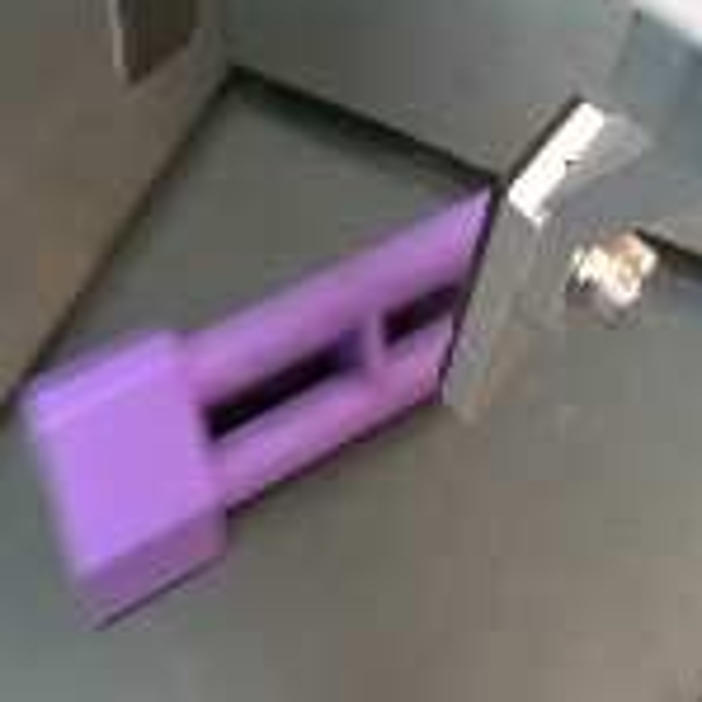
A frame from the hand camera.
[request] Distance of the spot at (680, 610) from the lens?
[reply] 22.2 cm
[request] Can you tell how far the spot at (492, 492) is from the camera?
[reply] 23.5 cm
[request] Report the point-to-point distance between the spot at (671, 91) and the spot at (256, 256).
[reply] 19.0 cm
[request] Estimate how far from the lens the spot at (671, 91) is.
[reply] 9.9 cm
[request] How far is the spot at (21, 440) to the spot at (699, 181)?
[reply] 20.5 cm
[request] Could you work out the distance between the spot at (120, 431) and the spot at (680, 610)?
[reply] 16.1 cm
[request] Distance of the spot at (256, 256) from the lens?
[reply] 27.3 cm
